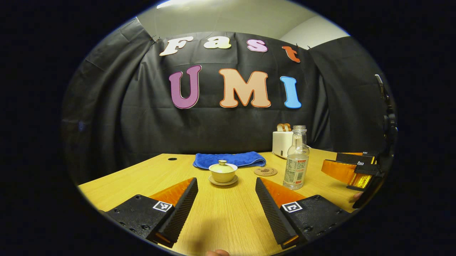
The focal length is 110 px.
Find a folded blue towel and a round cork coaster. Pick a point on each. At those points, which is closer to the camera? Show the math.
Folded blue towel: pixel (229, 160), depth: about 48.2 cm
Round cork coaster: pixel (265, 171), depth: about 37.2 cm
Compare the depths: 37.2 < 48.2
Closer: round cork coaster
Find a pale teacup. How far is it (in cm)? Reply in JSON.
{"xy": [222, 173], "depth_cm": 28.3}
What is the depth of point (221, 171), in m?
0.289
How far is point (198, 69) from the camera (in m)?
0.569
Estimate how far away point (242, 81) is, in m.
0.677
